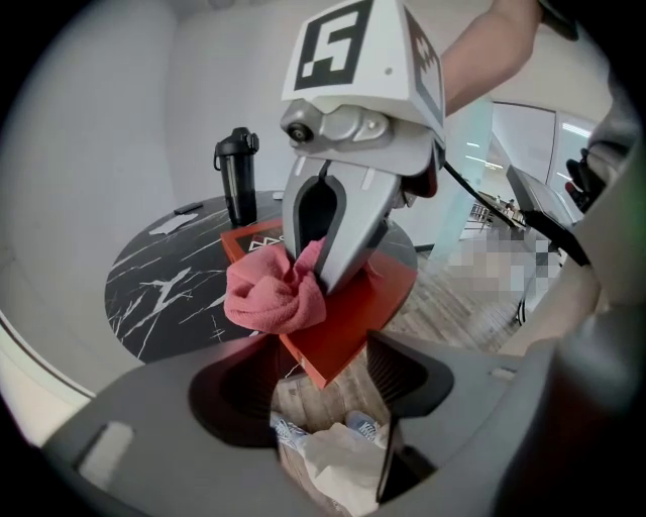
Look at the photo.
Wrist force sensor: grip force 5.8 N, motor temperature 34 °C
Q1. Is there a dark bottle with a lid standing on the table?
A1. Yes, there is

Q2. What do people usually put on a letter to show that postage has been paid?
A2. A stamp

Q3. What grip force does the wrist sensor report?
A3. The wrist sensor reports a grip force of 5.8 N.

Q4. How much distance separates the camera from the spot at pixel (x=316, y=117)? Round it.
A4. The range from the camera to the spot at pixel (x=316, y=117) is 9 cm.

Q5. From where this photo was taken, how far away is the spot at pixel (x=318, y=222)? Round it.
A5. From the viewpoint of this photo, the spot at pixel (x=318, y=222) is 14 cm away.

Q6. Between the spot at pixel (x=189, y=318) and the cloth @ (x=268, y=295), which is nearer the lens?
A6. In the depth comparison of the cloth @ (x=268, y=295) and the spot at pixel (x=189, y=318), the closer one is the cloth @ (x=268, y=295).

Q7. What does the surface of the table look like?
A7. Black with white marble-like veins

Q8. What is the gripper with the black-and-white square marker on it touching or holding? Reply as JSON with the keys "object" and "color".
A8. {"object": "cloth", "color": "pink"}

